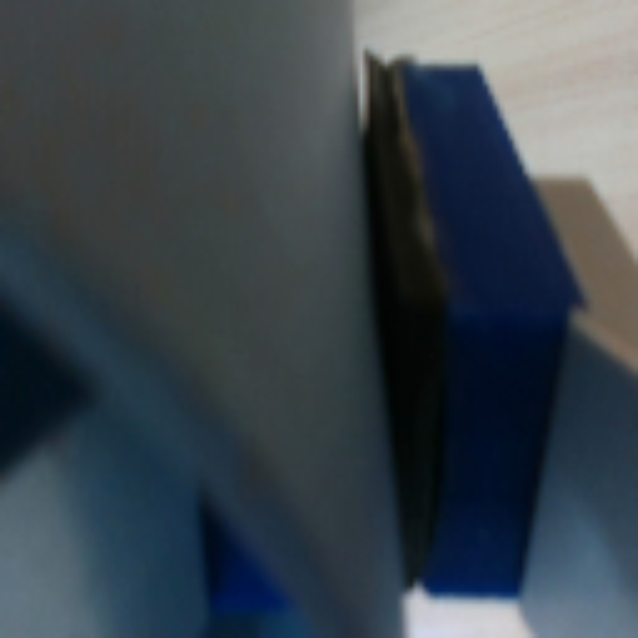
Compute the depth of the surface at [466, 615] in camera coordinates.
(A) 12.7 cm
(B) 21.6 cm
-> (B)
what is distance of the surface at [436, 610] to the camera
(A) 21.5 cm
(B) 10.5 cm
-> (A)
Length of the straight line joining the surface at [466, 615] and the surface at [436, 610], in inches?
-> 0.4 in.
